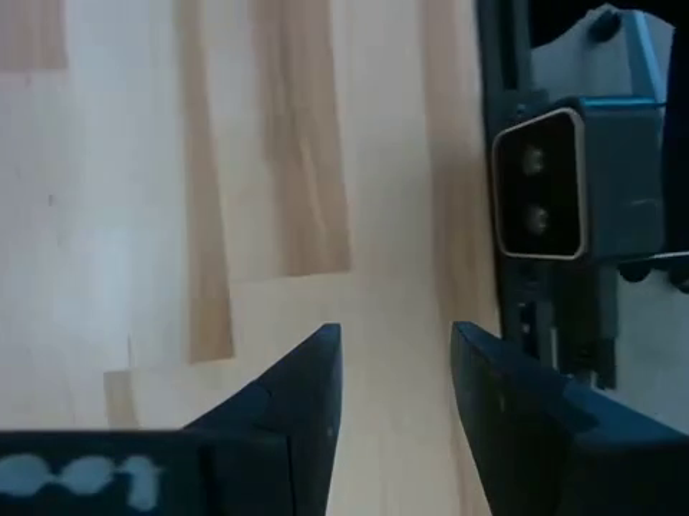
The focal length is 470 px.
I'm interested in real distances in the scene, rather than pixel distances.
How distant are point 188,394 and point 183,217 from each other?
0.202 feet

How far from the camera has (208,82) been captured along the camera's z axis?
161mm

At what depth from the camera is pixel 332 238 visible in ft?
0.55

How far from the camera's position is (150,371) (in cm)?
16.0

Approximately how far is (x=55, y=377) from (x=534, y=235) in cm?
16.4

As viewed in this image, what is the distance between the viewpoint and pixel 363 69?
0.552 ft

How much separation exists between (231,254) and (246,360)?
0.04 m

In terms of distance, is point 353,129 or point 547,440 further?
point 353,129

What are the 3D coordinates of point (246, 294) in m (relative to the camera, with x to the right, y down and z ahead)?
(-0.034, 0.013, 0.164)

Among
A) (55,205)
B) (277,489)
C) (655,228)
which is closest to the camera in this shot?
(277,489)

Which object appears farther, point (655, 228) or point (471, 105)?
point (471, 105)

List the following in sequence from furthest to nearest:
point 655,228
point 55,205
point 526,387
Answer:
point 55,205
point 655,228
point 526,387

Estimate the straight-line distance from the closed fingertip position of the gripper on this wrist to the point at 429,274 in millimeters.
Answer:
68

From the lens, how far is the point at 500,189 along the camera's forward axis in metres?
0.16

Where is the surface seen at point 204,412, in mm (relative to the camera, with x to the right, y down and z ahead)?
(-49, 54, 163)

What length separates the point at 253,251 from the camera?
164 mm

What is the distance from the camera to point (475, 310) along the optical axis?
17.5 cm

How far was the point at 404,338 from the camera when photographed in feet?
0.56

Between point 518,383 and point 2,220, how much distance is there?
0.16 metres

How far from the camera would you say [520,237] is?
0.15 metres

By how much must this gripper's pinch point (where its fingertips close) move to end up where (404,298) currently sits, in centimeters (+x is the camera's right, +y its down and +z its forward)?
(0.8, -0.5, 6.3)

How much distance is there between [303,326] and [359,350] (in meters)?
0.02

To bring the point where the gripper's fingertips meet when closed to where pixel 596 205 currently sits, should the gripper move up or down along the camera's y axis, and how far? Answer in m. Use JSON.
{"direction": "up", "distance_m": 0.034}

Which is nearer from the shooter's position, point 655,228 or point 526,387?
point 526,387

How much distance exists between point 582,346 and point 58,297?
0.17 meters

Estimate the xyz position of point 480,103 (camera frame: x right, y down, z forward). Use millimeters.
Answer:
(51, -58, 174)

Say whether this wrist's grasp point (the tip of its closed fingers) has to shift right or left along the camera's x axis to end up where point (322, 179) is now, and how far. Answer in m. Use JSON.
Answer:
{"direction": "left", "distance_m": 0.021}
